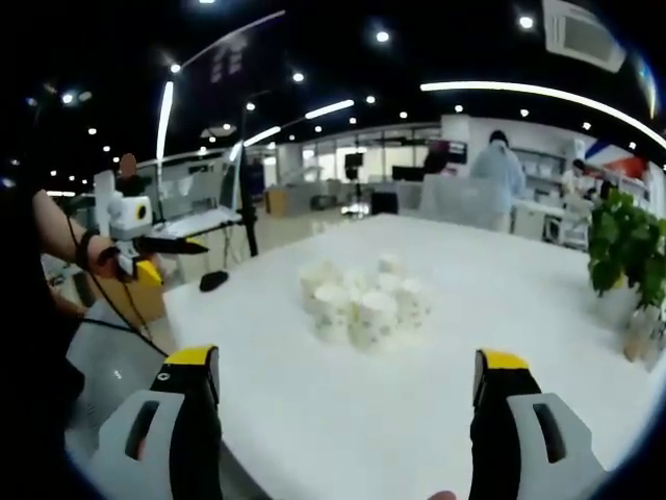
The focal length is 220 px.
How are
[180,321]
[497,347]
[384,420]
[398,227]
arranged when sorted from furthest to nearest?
[398,227], [180,321], [497,347], [384,420]

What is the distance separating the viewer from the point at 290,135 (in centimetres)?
517.2

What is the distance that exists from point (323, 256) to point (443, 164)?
2.717 metres

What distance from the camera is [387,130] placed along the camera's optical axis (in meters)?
4.986

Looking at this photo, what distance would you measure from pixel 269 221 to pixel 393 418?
17.390 ft

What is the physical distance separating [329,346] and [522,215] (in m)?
2.787

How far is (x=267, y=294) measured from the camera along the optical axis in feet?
1.610

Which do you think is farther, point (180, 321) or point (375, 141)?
point (375, 141)

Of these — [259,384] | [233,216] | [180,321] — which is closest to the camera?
[259,384]

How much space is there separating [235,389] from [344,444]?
0.167 meters

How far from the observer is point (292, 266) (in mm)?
641

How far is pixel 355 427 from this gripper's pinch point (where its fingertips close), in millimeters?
157

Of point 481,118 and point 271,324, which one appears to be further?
point 481,118

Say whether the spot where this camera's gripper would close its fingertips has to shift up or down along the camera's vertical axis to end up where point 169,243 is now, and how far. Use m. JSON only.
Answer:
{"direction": "up", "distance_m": 0.074}

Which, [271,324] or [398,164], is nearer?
[271,324]

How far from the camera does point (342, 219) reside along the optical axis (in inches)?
187.09

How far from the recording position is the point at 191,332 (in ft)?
1.126

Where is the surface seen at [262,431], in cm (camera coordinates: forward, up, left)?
(18.2, -20.7, 9.5)

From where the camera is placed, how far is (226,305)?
1.451ft

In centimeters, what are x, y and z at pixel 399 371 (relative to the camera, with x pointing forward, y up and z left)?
(27.2, -16.5, -7.7)

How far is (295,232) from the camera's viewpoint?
402.7 centimetres

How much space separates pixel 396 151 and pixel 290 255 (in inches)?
208.55

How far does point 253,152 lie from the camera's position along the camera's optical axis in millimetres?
4924

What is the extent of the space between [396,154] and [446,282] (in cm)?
538.7

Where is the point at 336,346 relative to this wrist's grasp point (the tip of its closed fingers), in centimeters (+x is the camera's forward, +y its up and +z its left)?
(20.4, -9.2, 2.4)

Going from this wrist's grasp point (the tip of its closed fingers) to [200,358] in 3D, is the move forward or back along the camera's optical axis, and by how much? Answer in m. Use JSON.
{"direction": "back", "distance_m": 0.049}

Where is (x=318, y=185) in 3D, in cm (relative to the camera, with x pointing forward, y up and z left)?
(534.9, 169.9, 63.7)
